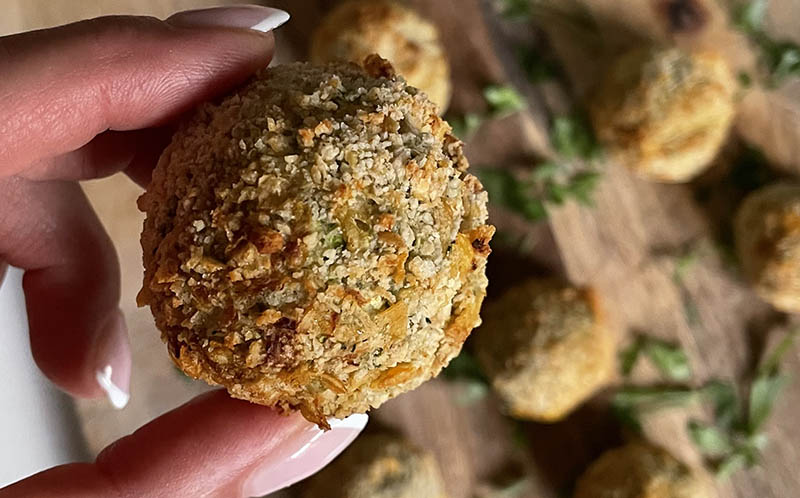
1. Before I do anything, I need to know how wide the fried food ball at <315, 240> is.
about 4.1 centimeters
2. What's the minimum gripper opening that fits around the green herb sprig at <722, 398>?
about 2.8 centimeters
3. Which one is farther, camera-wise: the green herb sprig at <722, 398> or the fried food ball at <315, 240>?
the green herb sprig
